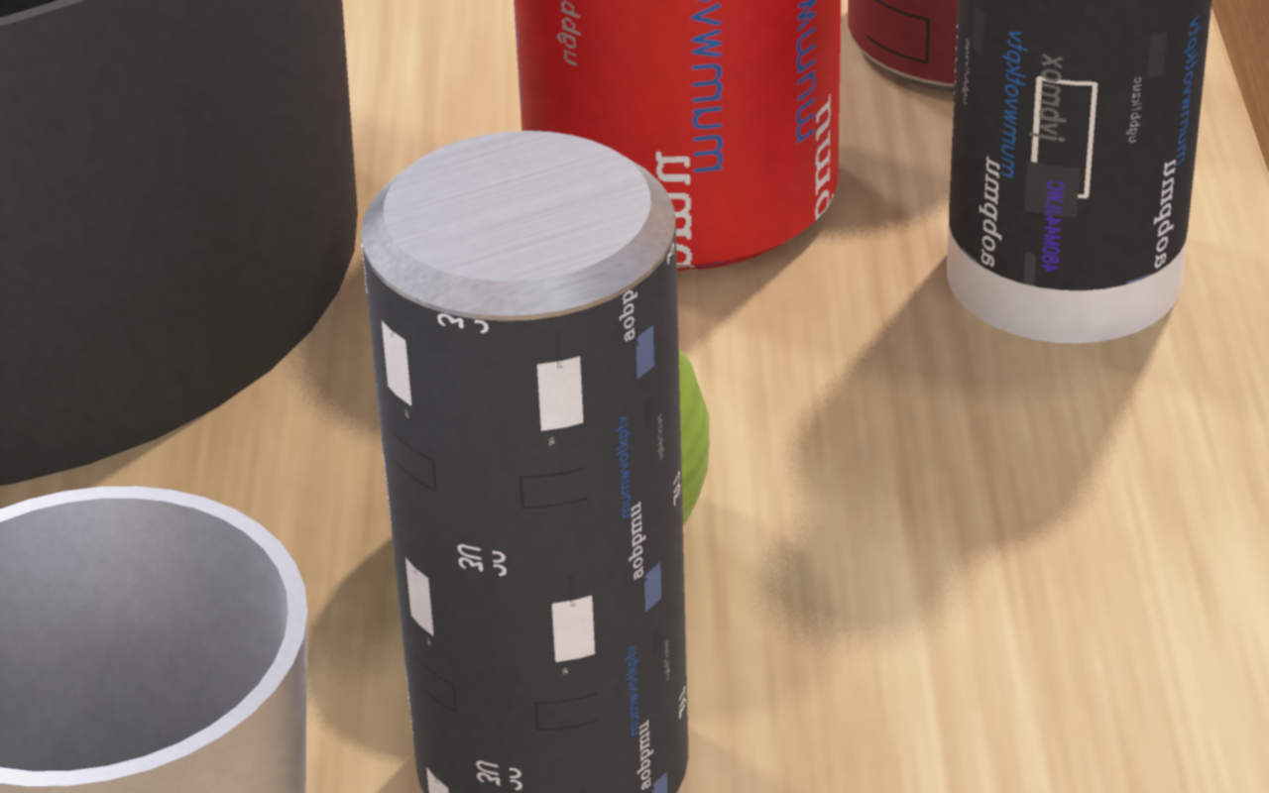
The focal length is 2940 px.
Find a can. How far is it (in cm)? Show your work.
Location: (533, 463)
Endpoints: (384, 467), (681, 459)
Size in the image = √((681 − 384)² + (467 − 459)²) = 297 px
Physical size ≈ 5.2 cm
Distance from the camera = focal length × physical size / size in the image = 2940 × 5.2 / 297 = 51.5 cm
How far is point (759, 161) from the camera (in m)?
0.687
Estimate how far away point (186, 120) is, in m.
0.623
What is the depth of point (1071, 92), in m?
0.639
